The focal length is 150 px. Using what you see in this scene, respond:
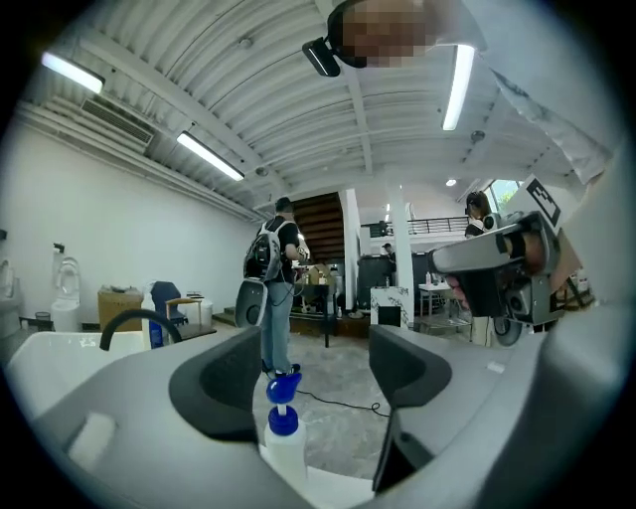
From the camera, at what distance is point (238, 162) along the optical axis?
2190mm

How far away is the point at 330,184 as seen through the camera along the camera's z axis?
2.642 m

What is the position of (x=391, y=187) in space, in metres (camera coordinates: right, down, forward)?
(1.240, -1.134, 2.295)

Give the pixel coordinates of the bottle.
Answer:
[281, 435]

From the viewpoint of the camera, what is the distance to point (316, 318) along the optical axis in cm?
230.2

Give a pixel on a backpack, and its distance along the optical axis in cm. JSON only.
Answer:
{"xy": [262, 256], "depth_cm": 123.6}

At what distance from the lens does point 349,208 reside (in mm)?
2906

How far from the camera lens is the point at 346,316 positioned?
2.306 metres

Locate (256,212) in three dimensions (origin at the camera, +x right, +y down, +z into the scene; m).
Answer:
(-1.587, -1.066, 3.627)

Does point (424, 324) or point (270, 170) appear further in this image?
point (270, 170)

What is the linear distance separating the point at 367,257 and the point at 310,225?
6.358ft

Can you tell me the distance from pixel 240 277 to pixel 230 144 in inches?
120.62

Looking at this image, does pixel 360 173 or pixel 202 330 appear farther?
pixel 360 173

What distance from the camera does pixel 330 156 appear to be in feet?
7.318

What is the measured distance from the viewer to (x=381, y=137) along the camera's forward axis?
1.763 meters

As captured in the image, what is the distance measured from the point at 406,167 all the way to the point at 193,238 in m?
4.282

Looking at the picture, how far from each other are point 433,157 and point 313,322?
3.501 m

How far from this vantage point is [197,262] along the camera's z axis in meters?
2.547

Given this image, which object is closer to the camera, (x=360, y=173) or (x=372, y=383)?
(x=372, y=383)
